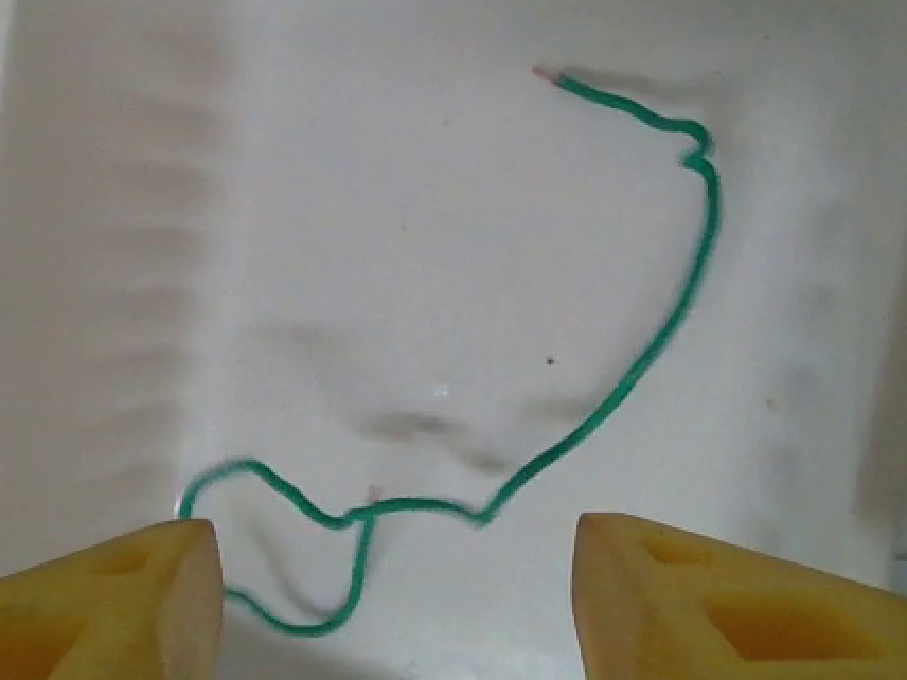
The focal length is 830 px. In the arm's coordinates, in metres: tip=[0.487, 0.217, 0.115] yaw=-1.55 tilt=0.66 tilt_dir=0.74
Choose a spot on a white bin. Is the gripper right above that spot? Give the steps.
White bin: pixel (109, 56)
Where the gripper would land: (591, 423)
Offset right in the picture ≈ -0.089 m
Offset up in the picture ≈ 0.080 m
Picture right, in the arm's axes = (cos(yaw), sin(yaw)) = (cos(-1.55), sin(-1.55)) = (0.021, -1.000)
Picture up, in the arm's axes = (-sin(yaw), cos(yaw)) = (1.000, 0.021)
Move = offset right · picture right + offset up · picture up = -0.089 · (0.021, -1.000) + 0.080 · (1.000, 0.021) = (0.078, 0.091) m
New position = tip + move = (0.487, 0.217) + (0.078, 0.091) = (0.565, 0.308) m
Distance to move = √(0.078² + 0.091²) = 0.120 m
Lined up (within 0.02 m)? 0.120 ≥ 0.02, so no
